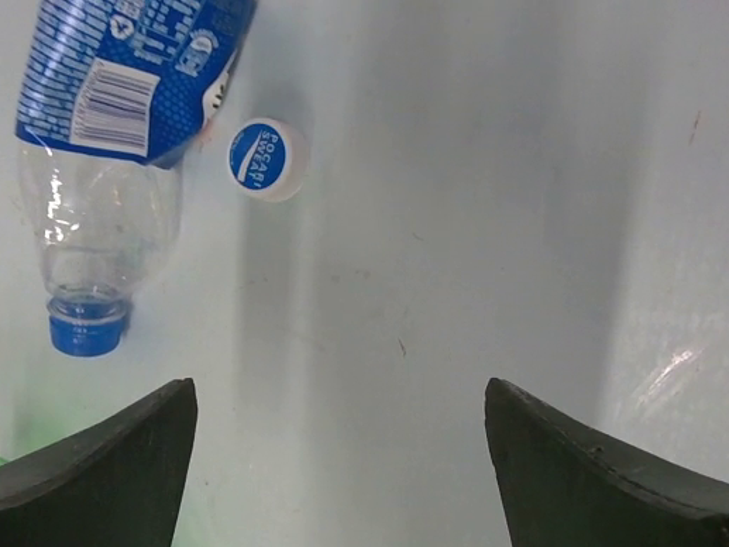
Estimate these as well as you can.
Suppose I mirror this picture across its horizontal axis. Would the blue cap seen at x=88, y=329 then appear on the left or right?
left
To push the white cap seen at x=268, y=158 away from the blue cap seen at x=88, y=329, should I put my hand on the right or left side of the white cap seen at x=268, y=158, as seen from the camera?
left
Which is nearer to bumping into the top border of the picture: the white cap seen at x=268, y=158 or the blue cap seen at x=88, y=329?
the white cap
